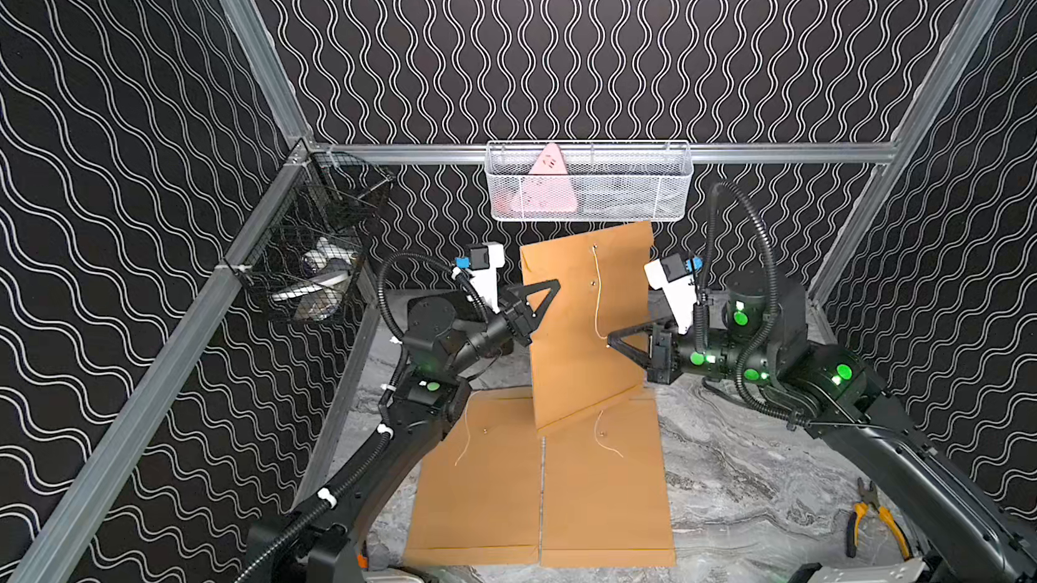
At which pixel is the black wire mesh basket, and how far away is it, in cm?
(303, 261), 85.2 cm
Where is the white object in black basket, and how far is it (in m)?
(326, 267), 0.884 m
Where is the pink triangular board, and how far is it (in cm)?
(547, 188), 88.0 cm
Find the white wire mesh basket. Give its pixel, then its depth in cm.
(657, 181), 86.3 cm
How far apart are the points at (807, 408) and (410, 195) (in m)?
0.941
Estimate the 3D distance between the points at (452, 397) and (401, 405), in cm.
6.1
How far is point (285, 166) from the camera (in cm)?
89.3
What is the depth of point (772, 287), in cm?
41.0
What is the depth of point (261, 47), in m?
0.787
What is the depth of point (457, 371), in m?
0.629
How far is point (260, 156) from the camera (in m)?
0.827
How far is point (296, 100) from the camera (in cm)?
87.8
